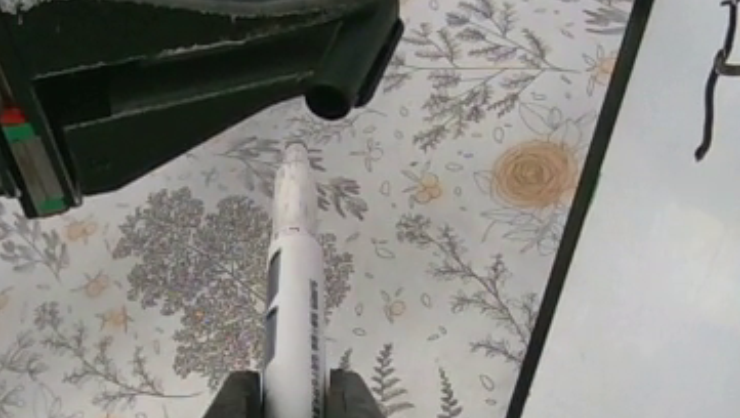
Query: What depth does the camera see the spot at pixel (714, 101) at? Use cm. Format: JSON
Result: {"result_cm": 26.5}
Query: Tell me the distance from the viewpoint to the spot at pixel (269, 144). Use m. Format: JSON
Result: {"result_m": 0.507}
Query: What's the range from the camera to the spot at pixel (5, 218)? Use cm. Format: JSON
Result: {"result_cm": 54.6}
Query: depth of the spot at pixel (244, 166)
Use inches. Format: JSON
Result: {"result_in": 19.8}
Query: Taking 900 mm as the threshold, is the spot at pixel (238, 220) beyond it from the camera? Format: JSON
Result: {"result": false}
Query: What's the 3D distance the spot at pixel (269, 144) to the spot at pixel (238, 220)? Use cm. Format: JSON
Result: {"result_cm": 5.1}
